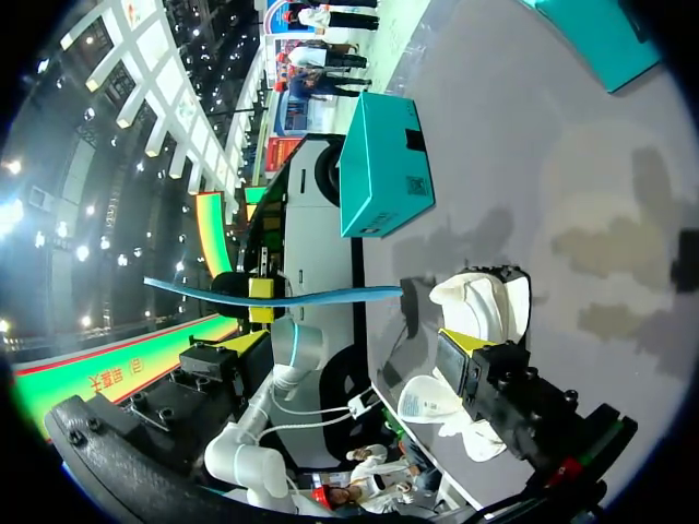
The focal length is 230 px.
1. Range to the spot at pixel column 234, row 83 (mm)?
Approx. 5791 mm.
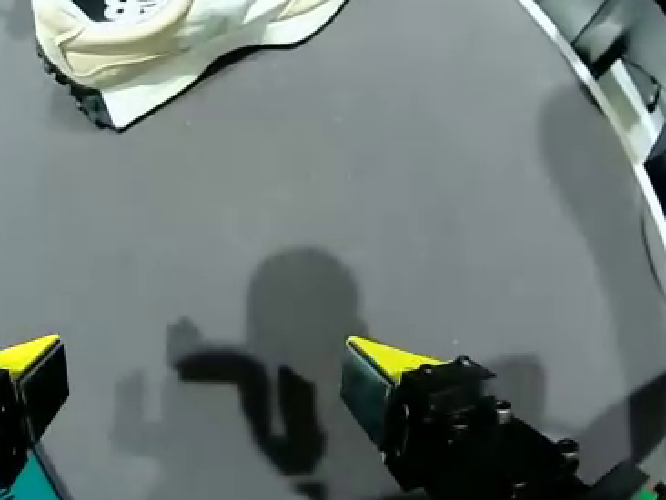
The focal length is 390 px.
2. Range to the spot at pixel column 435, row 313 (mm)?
Approx. 264 mm.
